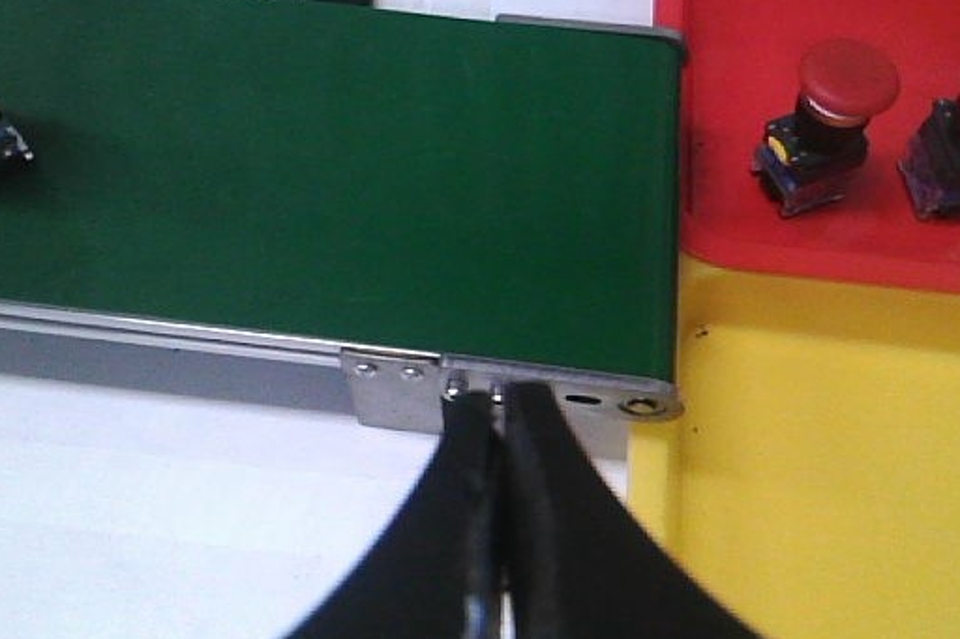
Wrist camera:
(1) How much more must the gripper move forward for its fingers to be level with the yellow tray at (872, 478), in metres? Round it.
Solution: 0.19
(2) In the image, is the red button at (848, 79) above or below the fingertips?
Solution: above
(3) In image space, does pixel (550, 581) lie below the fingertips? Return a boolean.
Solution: true
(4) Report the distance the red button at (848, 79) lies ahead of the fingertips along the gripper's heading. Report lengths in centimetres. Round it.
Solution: 25
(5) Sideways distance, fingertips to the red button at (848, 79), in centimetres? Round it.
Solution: right 13
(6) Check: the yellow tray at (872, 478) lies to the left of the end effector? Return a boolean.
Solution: false
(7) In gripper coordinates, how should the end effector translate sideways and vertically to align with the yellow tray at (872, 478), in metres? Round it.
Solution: right 0.14, down 0.15
